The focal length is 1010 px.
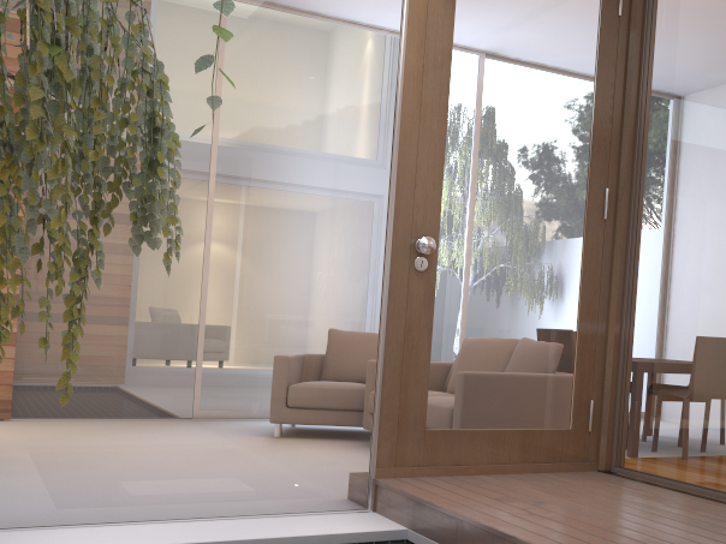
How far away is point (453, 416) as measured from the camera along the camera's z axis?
439 centimetres

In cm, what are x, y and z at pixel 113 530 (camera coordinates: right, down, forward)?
(-83, 91, 387)

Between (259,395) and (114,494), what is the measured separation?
0.59m

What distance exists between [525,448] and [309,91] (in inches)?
69.5

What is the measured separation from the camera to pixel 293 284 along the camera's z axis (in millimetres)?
4187

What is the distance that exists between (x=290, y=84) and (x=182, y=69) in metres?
0.38

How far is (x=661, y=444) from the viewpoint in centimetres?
423

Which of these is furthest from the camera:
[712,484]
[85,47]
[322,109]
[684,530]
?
[322,109]

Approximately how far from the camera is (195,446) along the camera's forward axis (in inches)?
160

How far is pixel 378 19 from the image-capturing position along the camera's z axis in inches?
170

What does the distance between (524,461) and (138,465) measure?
1.57 meters

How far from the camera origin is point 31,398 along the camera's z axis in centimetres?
390

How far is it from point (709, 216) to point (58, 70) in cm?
308

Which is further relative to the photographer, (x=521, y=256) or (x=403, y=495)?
(x=521, y=256)

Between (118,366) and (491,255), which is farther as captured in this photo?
(491,255)

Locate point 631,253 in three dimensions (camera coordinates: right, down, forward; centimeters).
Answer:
(122, -9, 461)

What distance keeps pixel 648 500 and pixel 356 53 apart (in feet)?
7.06

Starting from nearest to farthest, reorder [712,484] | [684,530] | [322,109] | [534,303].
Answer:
[684,530], [712,484], [322,109], [534,303]

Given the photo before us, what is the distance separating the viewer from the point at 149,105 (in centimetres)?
201

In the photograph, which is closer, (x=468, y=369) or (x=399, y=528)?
(x=399, y=528)

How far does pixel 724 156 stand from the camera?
4.02 meters

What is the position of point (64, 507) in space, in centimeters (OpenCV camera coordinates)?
(-99, 83, 392)

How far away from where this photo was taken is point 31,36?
5.58ft
